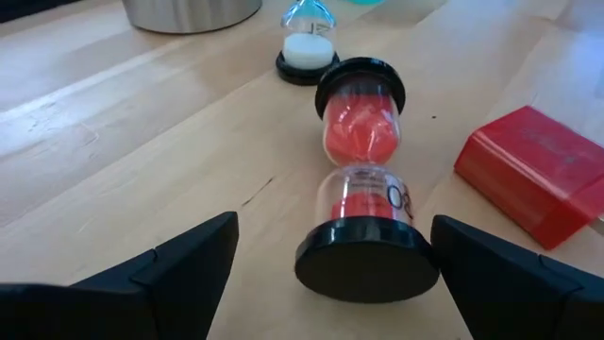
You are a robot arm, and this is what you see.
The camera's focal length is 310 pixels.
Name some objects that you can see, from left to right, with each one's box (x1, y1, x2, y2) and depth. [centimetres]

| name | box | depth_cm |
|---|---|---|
| white sand hourglass | [277, 0, 339, 85] | 20.3 |
| red sand hourglass | [295, 58, 439, 303] | 8.8 |
| red box | [455, 107, 604, 249] | 12.3 |

